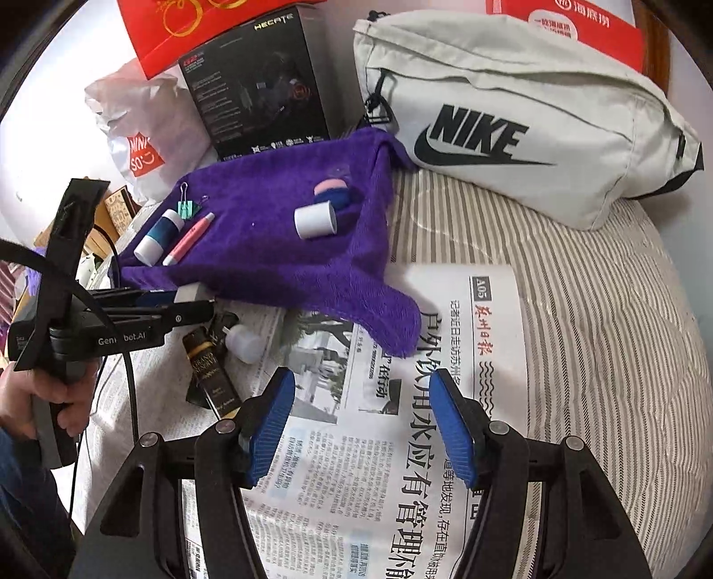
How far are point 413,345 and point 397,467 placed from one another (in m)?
0.073

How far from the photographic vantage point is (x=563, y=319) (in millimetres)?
163

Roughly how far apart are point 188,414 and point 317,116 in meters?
0.390

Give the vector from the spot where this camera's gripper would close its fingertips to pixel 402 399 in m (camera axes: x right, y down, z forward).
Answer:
(0.023, 0.021, 0.026)

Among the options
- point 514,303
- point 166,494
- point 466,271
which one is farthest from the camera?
point 466,271

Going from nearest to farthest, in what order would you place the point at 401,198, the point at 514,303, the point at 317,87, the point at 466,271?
the point at 514,303, the point at 466,271, the point at 401,198, the point at 317,87

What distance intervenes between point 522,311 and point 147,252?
0.391 meters

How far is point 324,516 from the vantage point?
0.380ft

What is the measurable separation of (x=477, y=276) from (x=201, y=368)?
0.208 metres

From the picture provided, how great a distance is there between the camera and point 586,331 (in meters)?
0.154

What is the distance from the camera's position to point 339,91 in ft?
1.170

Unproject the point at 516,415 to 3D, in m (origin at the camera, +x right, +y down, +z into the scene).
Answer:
(0.091, 0.066, 0.134)

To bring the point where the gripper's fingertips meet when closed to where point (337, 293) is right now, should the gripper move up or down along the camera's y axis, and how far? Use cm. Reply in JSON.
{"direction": "up", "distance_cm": 4.2}

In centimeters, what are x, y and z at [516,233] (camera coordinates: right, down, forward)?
(14.0, -6.3, 21.5)

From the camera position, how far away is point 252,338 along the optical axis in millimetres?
176

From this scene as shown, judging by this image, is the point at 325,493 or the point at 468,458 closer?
the point at 468,458

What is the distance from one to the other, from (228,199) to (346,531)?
37.6 centimetres

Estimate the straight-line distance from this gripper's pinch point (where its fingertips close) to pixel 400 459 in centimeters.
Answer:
5.5

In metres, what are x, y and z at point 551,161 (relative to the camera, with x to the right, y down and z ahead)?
(0.161, -0.121, 0.168)

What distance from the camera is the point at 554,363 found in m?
0.148

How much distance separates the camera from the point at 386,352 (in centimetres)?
17.4

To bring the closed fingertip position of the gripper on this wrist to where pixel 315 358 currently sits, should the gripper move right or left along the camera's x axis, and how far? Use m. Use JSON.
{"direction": "left", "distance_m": 0.033}

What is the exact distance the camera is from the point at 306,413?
6.32 inches

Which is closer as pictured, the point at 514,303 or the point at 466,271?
the point at 514,303

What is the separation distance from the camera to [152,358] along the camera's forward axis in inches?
8.00

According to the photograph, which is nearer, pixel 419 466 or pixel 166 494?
pixel 166 494

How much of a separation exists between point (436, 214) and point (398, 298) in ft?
0.403
